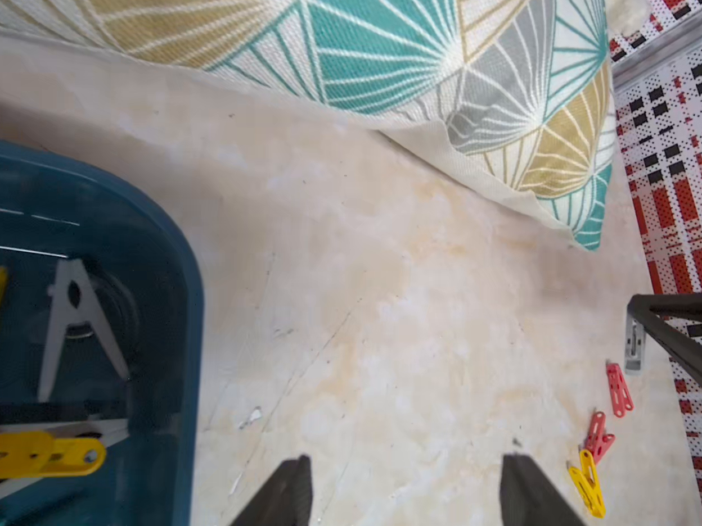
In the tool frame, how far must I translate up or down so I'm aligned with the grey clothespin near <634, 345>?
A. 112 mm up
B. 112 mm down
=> B.
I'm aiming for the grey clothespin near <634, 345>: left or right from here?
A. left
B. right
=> B.
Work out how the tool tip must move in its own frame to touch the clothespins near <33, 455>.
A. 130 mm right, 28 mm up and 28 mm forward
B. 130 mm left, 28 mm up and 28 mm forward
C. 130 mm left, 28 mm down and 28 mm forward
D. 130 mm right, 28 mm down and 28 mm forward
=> C.
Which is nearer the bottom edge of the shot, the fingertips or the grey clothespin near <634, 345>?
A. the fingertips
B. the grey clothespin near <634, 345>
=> A.
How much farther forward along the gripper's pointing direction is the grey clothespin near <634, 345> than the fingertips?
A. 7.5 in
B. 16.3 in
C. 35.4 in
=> A.
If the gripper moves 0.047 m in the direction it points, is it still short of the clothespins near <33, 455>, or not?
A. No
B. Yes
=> A.
